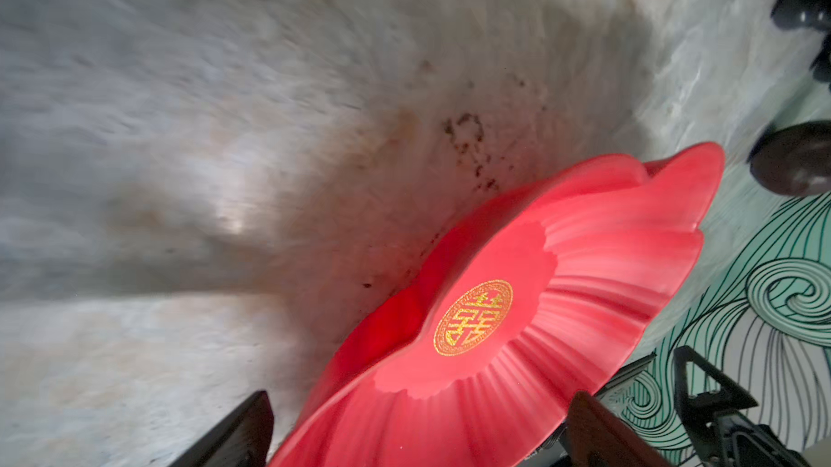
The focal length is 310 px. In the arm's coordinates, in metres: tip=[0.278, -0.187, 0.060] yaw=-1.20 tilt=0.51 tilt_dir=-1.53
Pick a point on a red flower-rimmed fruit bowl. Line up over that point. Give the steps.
Red flower-rimmed fruit bowl: at (446, 387)
Spot straight below the gripper: (358, 285)
Offset right in the picture ≈ 0.042 m
Offset up in the picture ≈ -0.091 m
Picture right, in the arm's axes = (cos(yaw), sin(yaw)) = (cos(-1.20), sin(-1.20)) = (0.362, -0.932)
Picture up, in the arm's axes = (-sin(yaw), cos(yaw)) = (0.932, 0.362)
Move = offset right × picture right + offset up × picture up = 0.042 × (0.362, -0.932) + (-0.091) × (0.932, 0.362) = (-0.070, -0.072) m
New position = tip + move = (0.278, -0.187) + (-0.070, -0.072) = (0.208, -0.259) m
Distance to move = √((-0.070)² + (-0.072)²) = 0.100 m
Lined up to begin with (within 0.02 m)? 0.100 ≥ 0.02, so no
